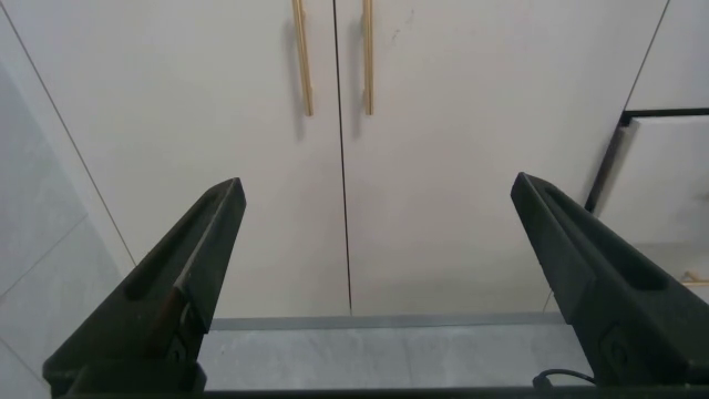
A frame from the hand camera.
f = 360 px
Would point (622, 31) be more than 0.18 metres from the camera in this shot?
Yes
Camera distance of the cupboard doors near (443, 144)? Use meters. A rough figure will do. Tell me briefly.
Roughly 0.53 metres.
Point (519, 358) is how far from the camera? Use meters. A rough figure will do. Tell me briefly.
Depth: 0.77 metres.
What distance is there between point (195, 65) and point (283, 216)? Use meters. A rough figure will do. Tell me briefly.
Just about 0.26 metres.
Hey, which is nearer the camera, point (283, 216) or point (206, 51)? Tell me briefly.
Point (206, 51) is closest.
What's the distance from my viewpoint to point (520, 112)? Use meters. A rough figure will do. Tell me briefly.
Maybe 0.50 metres.
